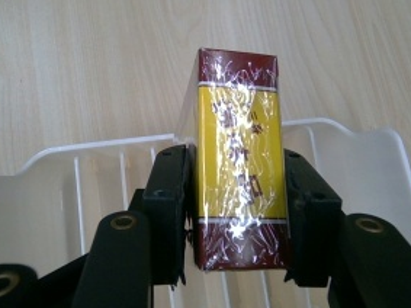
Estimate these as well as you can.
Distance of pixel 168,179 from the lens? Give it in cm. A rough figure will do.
8 centimetres
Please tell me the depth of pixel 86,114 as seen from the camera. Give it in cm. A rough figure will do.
25 centimetres
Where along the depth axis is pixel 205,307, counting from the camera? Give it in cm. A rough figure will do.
25 centimetres
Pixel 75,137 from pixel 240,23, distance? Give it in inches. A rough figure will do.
7 inches
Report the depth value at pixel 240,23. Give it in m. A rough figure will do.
0.29 metres
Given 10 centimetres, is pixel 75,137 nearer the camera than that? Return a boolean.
False
